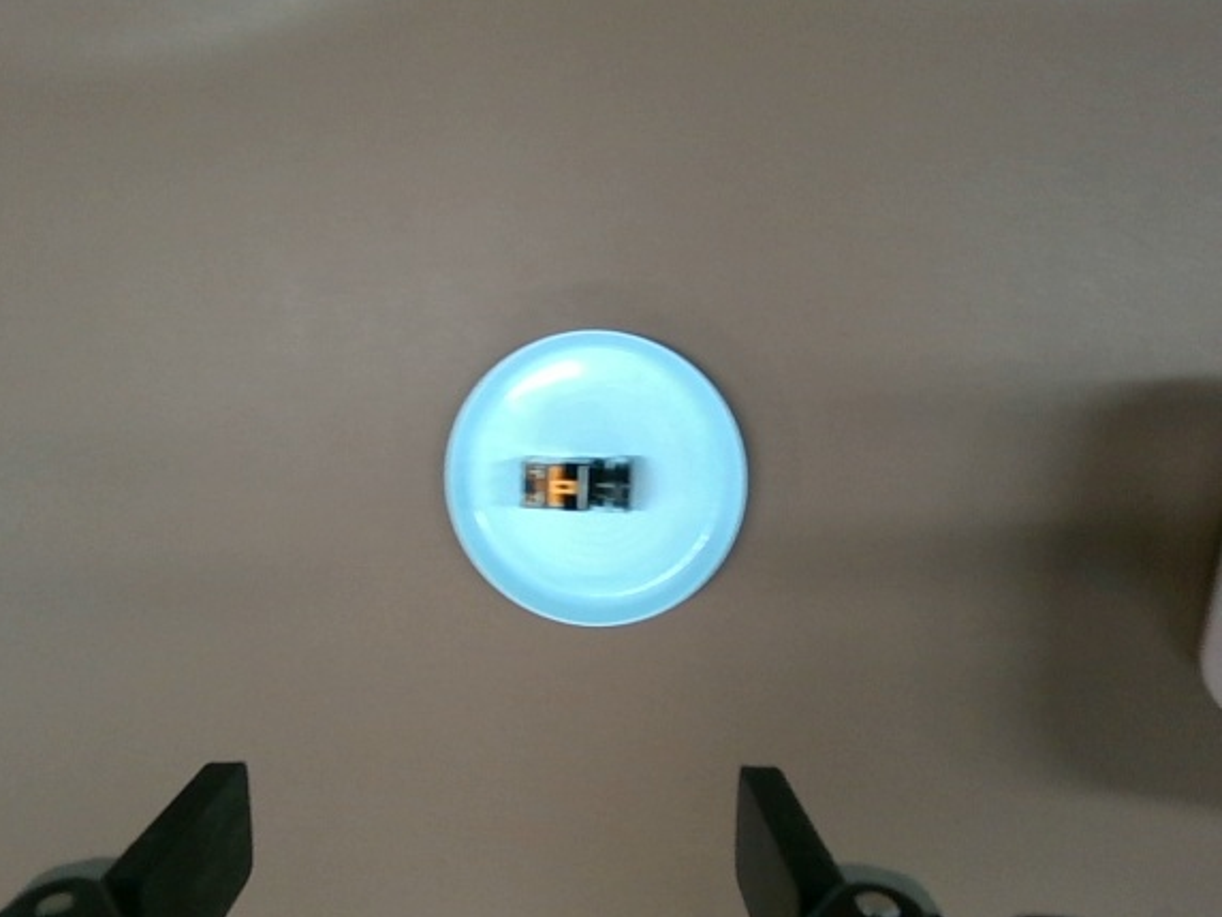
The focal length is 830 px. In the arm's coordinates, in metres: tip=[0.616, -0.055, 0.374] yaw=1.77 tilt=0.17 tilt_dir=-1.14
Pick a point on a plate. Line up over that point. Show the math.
Plate: pixel (592, 394)
Where the gripper would land: (623, 522)
Error right in the image ≈ -0.018 m
Error up in the image ≈ 0.081 m
Image right, in the arm's axes = (cos(yaw), sin(yaw)) = (cos(1.77), sin(1.77)) = (-0.198, 0.980)
Image up, in the arm's axes = (-sin(yaw), cos(yaw)) = (-0.980, -0.198)
Move = error right · image right + error up · image up = -0.018 · (-0.198, 0.980) + 0.081 · (-0.980, -0.198) = (-0.076, -0.034) m
New position = tip + move = (0.616, -0.055) + (-0.076, -0.034) = (0.540, -0.089) m
Distance to move = √((-0.076)² + (-0.034)²) = 0.083 m
Lined up already (within 0.02 m)? 0.083 ≥ 0.02, so no
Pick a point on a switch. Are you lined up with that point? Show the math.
Switch: pixel (580, 488)
Where the gripper would land: (623, 522)
Error right in the image ≈ -0.023 m
Error up in the image ≈ 0.025 m
Image right, in the arm's axes = (cos(yaw), sin(yaw)) = (cos(1.77), sin(1.77)) = (-0.198, 0.980)
Image up, in the arm's axes = (-sin(yaw), cos(yaw)) = (-0.980, -0.198)
Move = error right · image right + error up · image up = -0.023 · (-0.198, 0.980) + 0.025 · (-0.980, -0.198) = (-0.020, -0.027) m
New position = tip + move = (0.616, -0.055) + (-0.020, -0.027) = (0.596, -0.082) m
Distance to move = √((-0.020)² + (-0.027)²) = 0.034 m
Lined up (within 0.02 m)? 0.034 ≥ 0.02, so no
